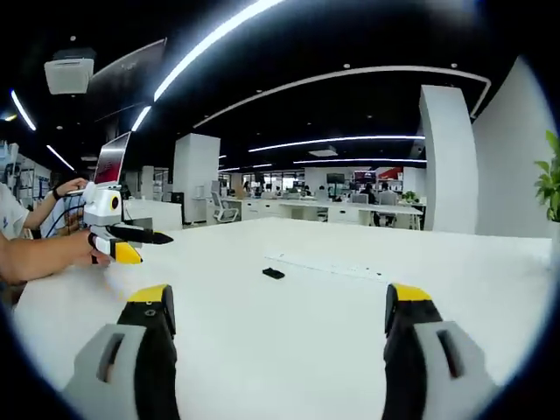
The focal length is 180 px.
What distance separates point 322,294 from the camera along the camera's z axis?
0.258 meters

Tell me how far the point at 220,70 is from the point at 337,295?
3.047m

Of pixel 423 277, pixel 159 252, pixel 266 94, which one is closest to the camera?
pixel 423 277

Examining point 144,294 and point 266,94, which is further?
point 266,94

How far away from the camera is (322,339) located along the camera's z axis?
0.520 feet

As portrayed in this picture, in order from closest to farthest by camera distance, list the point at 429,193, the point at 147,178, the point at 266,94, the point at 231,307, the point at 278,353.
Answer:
the point at 278,353 → the point at 231,307 → the point at 429,193 → the point at 266,94 → the point at 147,178

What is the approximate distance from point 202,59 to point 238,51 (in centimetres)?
54.9

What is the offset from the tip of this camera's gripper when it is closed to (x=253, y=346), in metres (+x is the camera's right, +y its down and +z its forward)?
(-0.037, 0.087, 0.021)

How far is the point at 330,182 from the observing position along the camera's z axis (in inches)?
174.09

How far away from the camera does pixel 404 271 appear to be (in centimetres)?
30.1

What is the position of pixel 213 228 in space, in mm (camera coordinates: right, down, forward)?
(-274, 88, 732)

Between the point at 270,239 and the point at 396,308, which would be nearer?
the point at 396,308

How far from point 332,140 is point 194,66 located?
3.662 m

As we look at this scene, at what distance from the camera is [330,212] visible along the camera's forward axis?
2.277m

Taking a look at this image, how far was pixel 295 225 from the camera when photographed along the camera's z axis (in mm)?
869

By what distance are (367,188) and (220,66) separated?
4.093 meters

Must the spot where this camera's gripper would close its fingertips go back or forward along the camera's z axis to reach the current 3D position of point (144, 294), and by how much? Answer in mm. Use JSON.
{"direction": "back", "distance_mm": 47}

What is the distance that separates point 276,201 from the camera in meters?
2.761

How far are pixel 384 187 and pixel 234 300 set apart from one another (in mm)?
4699

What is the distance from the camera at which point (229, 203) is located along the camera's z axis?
3.546 metres

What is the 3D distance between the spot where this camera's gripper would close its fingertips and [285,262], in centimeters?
27.6

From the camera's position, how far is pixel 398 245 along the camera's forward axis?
491 mm

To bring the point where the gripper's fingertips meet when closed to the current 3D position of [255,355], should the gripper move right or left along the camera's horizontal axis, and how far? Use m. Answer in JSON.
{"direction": "left", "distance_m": 0.033}

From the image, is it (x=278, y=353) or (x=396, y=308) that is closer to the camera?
(x=396, y=308)

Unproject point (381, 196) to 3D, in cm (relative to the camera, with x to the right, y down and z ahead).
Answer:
(236.6, -25.8, 380.2)

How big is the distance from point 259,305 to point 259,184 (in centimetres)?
472.8

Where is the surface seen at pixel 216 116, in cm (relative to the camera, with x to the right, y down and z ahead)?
(-143.6, -209.8, 372.3)
